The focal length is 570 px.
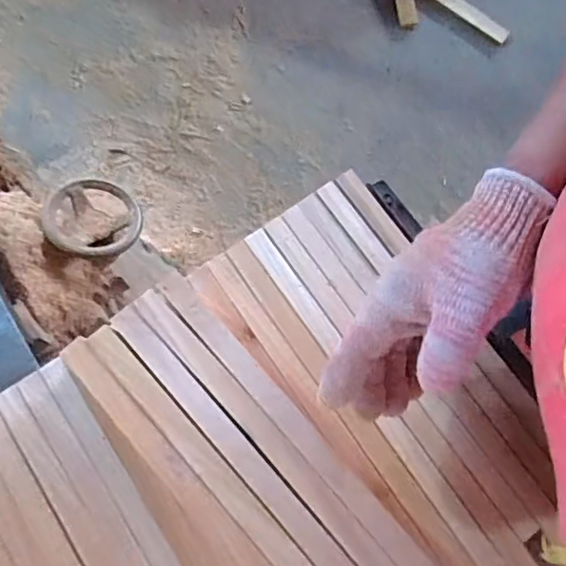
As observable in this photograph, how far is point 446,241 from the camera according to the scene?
1.065ft

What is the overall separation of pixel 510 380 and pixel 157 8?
5.672 feet

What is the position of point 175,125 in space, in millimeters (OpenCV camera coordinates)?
(-314, -463, 1656)

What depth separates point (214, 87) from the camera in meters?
1.70

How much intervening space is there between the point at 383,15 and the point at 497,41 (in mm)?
375

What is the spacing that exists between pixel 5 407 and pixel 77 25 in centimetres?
168.7

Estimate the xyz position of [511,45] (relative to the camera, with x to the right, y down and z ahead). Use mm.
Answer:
(719, -749, 1724)

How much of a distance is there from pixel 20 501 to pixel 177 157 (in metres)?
1.29

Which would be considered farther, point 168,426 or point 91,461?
point 91,461

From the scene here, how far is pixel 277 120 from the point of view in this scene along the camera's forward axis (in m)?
1.63

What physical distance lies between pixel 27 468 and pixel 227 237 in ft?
3.66

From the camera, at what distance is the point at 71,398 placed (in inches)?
17.79

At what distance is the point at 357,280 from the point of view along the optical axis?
47.6cm

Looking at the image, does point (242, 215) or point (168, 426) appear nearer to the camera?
point (168, 426)

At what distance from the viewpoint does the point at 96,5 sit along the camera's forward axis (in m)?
1.81

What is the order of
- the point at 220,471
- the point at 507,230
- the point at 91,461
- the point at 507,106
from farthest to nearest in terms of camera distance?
the point at 507,106
the point at 91,461
the point at 220,471
the point at 507,230

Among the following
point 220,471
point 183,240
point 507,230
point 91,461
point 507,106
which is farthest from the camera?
point 507,106

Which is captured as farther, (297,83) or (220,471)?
(297,83)

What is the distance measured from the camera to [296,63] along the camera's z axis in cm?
171.0

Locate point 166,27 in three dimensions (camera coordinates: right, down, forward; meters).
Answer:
(-0.365, -0.807, 1.771)

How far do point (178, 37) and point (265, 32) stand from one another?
0.905 ft

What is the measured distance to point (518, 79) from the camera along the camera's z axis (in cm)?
169.0

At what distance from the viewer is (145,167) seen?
159.8 centimetres
